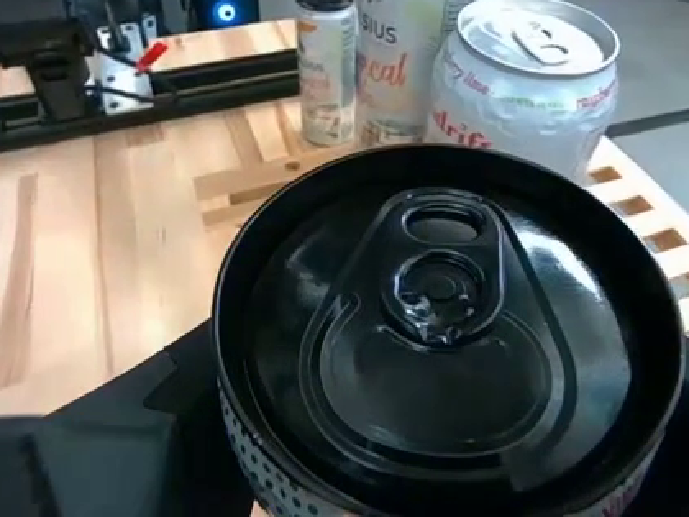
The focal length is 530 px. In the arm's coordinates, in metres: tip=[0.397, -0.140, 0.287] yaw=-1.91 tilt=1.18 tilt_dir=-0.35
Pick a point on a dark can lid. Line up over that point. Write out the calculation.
Dark can lid: at (447, 320)
Going straight down, the gripper lands at: (426, 307)
Offset right in the image ≈ -0.002 m
Offset up in the image ≈ -0.024 m
Image right, in the arm's axes = (cos(yaw), sin(yaw)) = (cos(-1.91), sin(-1.91)) = (-0.333, -0.943)
Image up, in the arm's axes = (-sin(yaw), cos(yaw)) = (0.943, -0.333)
Move = offset right · image right + offset up · image up = -0.002 · (-0.333, -0.943) + (-0.024) · (0.943, -0.333) = (-0.022, 0.010) m
New position = tip + move = (0.397, -0.140) + (-0.022, 0.010) = (0.375, -0.130) m
Length of the move = √((-0.022)² + 0.010²) = 0.024 m
Lined up already (within 0.02 m)? 0.024 ≥ 0.02, so no
